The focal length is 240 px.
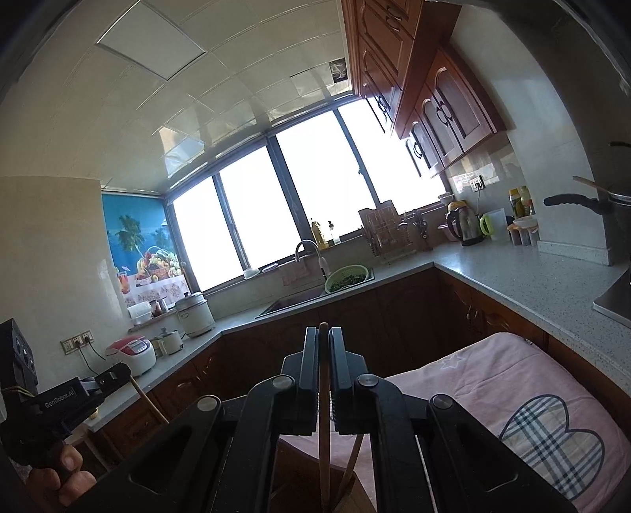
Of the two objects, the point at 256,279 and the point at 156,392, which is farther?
the point at 256,279

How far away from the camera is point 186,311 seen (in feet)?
5.27

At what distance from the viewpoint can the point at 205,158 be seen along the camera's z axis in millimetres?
2041

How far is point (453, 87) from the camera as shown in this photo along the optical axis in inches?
26.77

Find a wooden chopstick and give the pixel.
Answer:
[324, 395]

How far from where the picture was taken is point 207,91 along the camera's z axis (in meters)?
1.12

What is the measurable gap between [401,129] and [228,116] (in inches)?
52.33

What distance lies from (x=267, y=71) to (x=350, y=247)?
144.1cm

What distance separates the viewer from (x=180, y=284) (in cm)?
217.3

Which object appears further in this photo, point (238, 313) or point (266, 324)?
point (238, 313)

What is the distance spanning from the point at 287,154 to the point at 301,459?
2.27 meters

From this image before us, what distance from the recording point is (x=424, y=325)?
131.0 cm

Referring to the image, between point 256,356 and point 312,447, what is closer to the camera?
point 312,447

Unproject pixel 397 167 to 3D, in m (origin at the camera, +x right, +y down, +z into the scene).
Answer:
(0.676, -0.900, 1.907)

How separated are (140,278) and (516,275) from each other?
7.976ft

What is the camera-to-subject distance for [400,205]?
76.81 inches

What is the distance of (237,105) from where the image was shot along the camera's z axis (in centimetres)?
143.1

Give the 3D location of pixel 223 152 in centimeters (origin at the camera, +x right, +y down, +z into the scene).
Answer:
(-96.0, -116.6, 207.1)
